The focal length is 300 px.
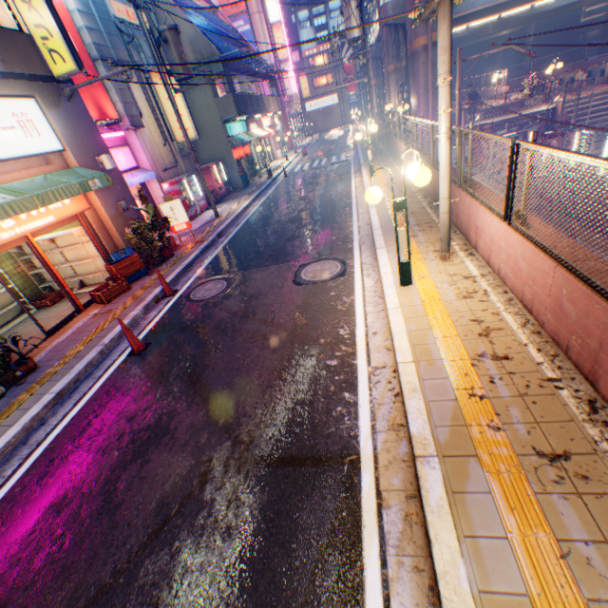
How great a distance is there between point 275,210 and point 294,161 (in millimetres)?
17417

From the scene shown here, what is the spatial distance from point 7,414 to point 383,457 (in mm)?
6648

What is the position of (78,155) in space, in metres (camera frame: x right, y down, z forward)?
(-6.70, -4.41, 9.02)

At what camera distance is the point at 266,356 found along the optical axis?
18.0 feet

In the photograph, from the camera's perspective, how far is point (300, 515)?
3160 millimetres

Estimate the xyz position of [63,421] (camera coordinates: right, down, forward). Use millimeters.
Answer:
(-4227, 2059, 5336)

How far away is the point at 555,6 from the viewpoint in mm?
38531

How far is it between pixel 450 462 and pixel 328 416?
5.10 ft

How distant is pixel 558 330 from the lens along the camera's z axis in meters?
3.77

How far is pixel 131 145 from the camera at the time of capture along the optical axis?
47.5ft

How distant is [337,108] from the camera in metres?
57.5

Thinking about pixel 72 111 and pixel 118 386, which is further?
pixel 72 111

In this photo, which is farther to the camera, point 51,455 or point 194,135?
point 194,135

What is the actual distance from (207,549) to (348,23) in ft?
73.9

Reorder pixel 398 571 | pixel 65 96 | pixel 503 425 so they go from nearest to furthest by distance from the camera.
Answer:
1. pixel 398 571
2. pixel 503 425
3. pixel 65 96

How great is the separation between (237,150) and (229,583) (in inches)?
946

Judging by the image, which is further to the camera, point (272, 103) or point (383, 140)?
point (272, 103)

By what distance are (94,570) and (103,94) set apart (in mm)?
15644

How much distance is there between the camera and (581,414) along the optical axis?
3.12m

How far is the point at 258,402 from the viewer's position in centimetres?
461

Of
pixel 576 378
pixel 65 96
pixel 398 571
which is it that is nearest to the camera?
pixel 398 571

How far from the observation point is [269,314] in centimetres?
668

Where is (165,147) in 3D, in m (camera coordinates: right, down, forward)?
(-7.40, -8.36, 16.27)
